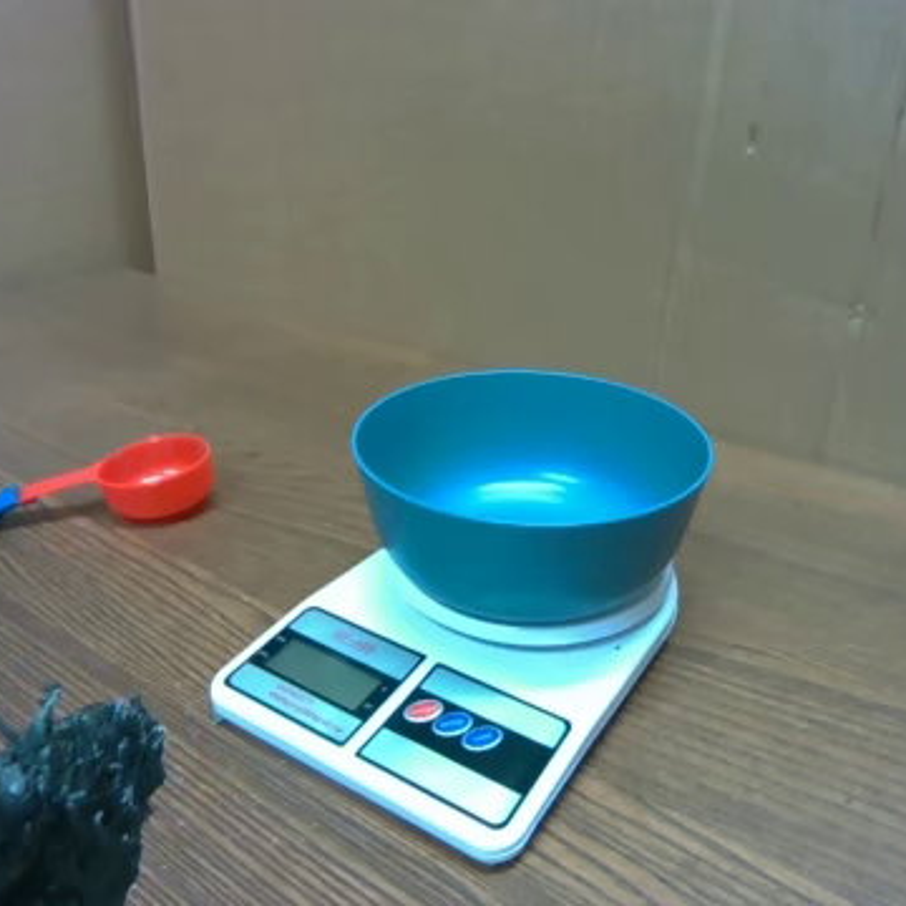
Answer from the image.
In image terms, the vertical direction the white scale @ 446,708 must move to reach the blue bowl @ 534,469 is up.
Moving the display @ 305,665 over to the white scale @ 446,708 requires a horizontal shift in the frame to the right.
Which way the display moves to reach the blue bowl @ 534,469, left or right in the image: right.
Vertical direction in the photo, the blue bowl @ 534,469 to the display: down.
